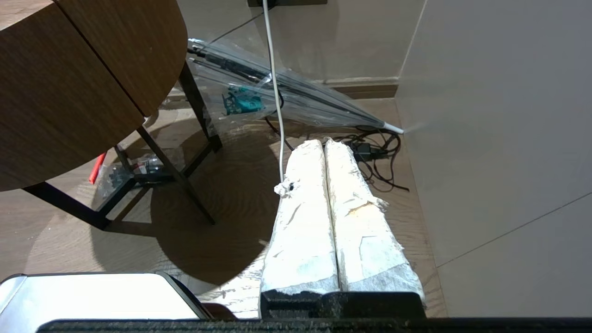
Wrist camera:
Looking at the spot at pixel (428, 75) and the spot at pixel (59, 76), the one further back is the spot at pixel (428, 75).
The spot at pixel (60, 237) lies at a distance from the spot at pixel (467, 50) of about 38.9 inches.
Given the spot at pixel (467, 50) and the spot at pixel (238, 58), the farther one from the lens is the spot at pixel (238, 58).
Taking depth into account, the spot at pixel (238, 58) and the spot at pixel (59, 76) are 19.8 inches apart.
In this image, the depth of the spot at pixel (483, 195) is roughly 16.6 inches.
